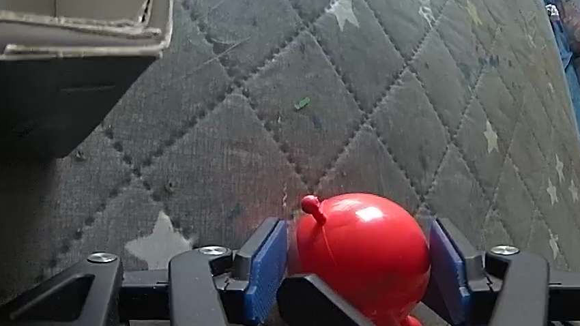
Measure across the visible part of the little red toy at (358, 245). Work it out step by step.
Actual span ≈ 4.6 cm
Edge pixels: (300, 204), (424, 292)
Span in pixels = √((424 - 300)² + (292 - 204)²) = 152 px
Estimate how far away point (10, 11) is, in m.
0.125
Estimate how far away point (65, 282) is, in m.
0.079
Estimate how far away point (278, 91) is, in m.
0.205
